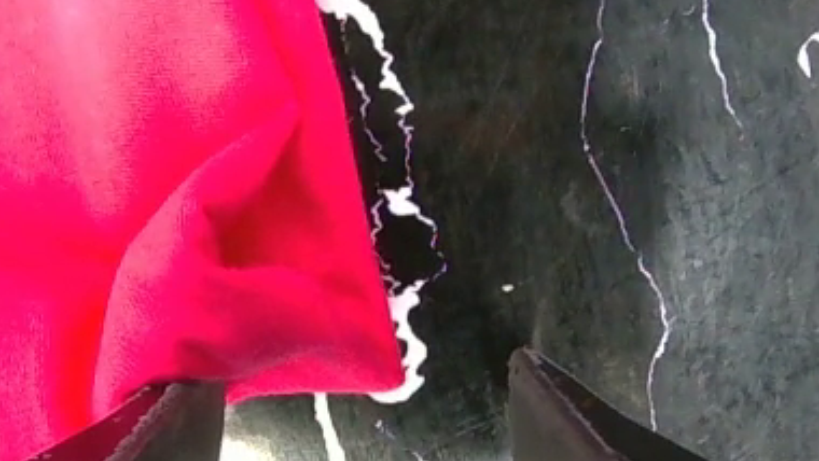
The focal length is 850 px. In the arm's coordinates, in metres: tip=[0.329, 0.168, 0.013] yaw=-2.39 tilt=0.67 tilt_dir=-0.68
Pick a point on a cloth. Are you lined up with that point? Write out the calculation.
Cloth: pixel (14, 169)
Spot straight below the gripper: (362, 369)
Error right in the picture ≈ -0.060 m
Error up in the picture ≈ 0.035 m
Picture right, in the arm's axes = (cos(yaw), sin(yaw)) = (cos(-2.39), sin(-2.39)) = (-0.731, -0.683)
Picture up, in the arm's axes = (-sin(yaw), cos(yaw)) = (0.683, -0.731)
Move = error right · picture right + error up · picture up = -0.060 · (-0.731, -0.683) + 0.035 · (0.683, -0.731) = (0.068, 0.015) m
Goal = tip + move = (0.329, 0.168) + (0.068, 0.015) = (0.397, 0.183) m
Distance to move = √(0.068² + 0.015²) = 0.070 m
Lined up (within 0.02 m)? 0.070 ≥ 0.02, so no
